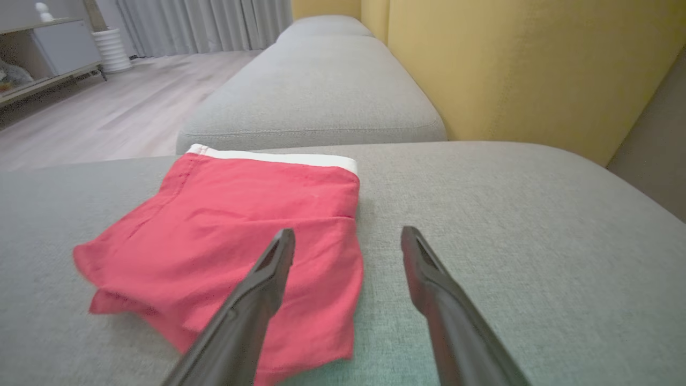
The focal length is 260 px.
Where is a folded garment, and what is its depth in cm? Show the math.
Location: (235, 235)
Opposite edges: (73, 251), (362, 276)
Size in pixels = sqrt((362 - 73)**2 + (276 - 251)**2) = 290 px
Physical size ~ 17.4 cm
Distance = focal length * physical size / size in pixels = 260 * 17.4 / 290 = 15.6 cm
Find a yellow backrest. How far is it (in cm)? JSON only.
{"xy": [509, 70], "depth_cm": 42.5}
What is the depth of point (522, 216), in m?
0.231
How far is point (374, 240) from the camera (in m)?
0.207
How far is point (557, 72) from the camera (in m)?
0.402
